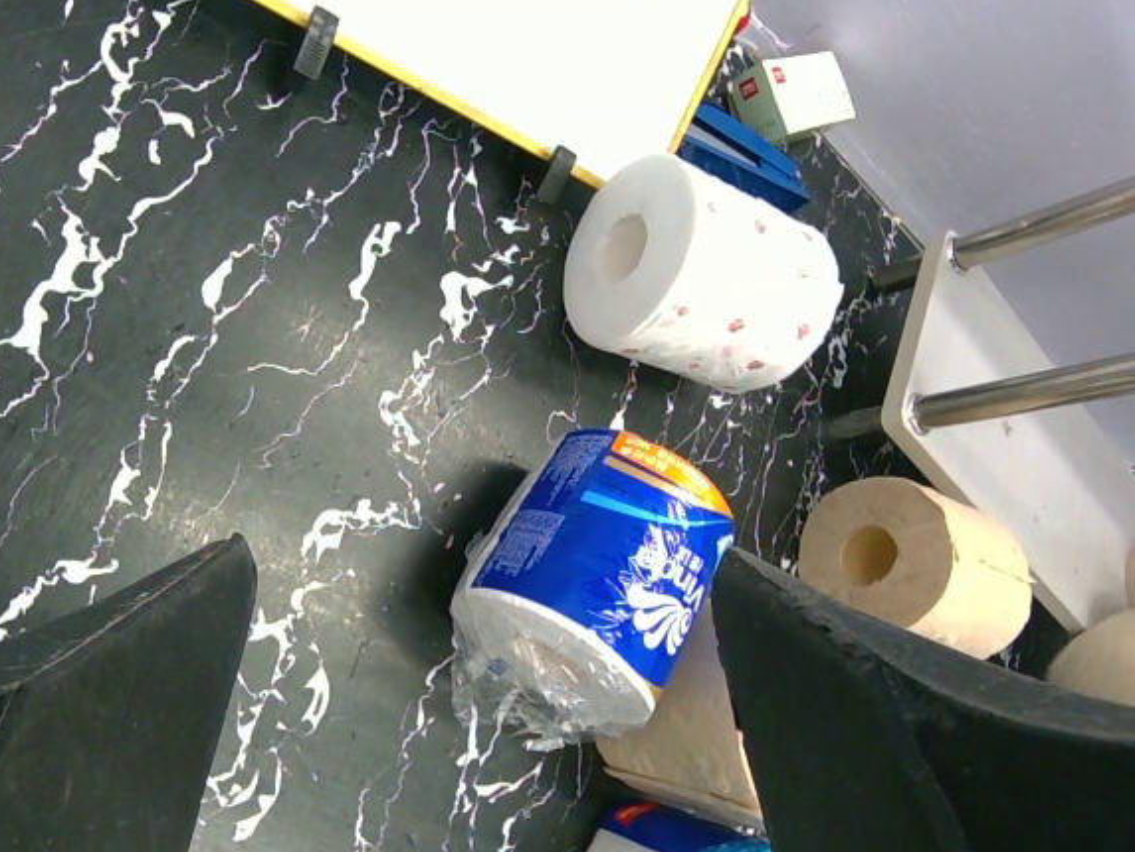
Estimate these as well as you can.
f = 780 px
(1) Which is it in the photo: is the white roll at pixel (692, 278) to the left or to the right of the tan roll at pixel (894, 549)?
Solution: left
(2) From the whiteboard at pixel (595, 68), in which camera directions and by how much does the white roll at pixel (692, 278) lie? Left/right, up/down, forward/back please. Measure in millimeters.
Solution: right: 42 mm, down: 127 mm, back: 42 mm
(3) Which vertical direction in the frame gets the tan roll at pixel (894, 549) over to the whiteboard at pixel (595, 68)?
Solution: up
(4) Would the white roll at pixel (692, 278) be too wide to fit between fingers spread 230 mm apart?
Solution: no
